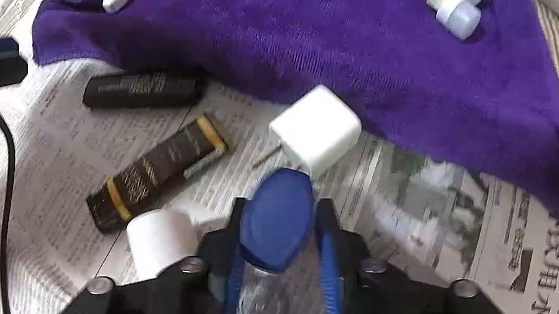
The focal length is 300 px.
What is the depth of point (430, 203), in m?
0.124
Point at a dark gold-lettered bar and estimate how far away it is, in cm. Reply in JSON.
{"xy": [159, 172], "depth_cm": 12.9}
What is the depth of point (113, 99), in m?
0.154
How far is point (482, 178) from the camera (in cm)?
12.5
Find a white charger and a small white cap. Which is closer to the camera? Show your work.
White charger: at (317, 135), depth ≈ 11.7 cm
Small white cap: at (459, 17), depth ≈ 14.8 cm
Compare the depths: 11.7 < 14.8
Answer: white charger
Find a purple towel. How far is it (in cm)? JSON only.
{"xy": [302, 2], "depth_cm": 18.1}
